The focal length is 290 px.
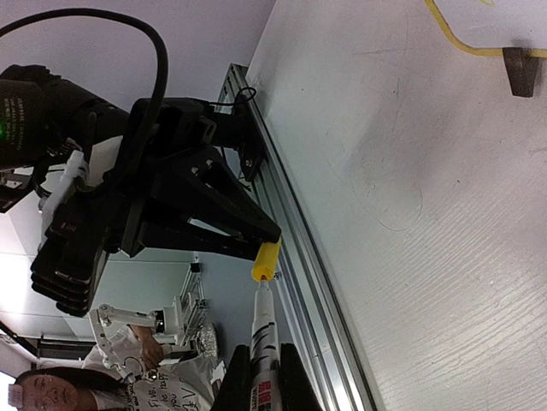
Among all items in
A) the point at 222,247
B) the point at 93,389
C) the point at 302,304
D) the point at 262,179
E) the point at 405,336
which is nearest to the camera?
the point at 222,247

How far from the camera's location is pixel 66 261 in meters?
0.08

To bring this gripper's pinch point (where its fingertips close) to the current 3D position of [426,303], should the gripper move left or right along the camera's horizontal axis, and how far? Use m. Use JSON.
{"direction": "right", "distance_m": 0.124}

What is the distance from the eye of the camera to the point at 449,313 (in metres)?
0.18

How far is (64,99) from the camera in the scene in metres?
0.16

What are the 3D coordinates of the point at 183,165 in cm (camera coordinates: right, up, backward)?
(-4.7, 2.3, -15.8)

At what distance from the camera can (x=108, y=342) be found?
799 millimetres

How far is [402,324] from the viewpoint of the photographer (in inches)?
8.61

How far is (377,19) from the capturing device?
255mm

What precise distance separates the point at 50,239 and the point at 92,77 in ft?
2.02

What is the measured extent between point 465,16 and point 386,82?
0.10 m

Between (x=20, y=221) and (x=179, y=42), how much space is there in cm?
134.6

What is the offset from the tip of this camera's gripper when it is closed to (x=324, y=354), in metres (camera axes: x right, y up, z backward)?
(0.061, -0.113, -0.199)

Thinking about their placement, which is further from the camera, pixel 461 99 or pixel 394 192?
pixel 394 192

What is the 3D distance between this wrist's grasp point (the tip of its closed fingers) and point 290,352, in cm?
1.3

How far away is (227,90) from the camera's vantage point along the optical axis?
637 mm

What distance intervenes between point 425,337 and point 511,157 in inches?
5.90

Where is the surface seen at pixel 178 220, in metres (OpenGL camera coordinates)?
(-0.053, -0.008, -0.170)

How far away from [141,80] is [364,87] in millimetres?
510

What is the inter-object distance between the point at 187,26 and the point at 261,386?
625 mm

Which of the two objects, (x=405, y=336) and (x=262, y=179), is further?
(x=262, y=179)

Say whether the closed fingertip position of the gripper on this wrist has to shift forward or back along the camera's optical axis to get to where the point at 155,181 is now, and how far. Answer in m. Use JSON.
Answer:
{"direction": "forward", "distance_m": 0.055}

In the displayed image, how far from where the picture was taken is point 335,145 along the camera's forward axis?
32.1 centimetres

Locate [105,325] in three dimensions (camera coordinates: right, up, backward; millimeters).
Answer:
(-566, -418, -867)

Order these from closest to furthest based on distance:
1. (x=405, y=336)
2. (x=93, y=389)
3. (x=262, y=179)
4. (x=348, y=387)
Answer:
(x=405, y=336), (x=348, y=387), (x=262, y=179), (x=93, y=389)

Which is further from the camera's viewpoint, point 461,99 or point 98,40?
point 98,40

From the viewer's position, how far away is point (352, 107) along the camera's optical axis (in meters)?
0.30
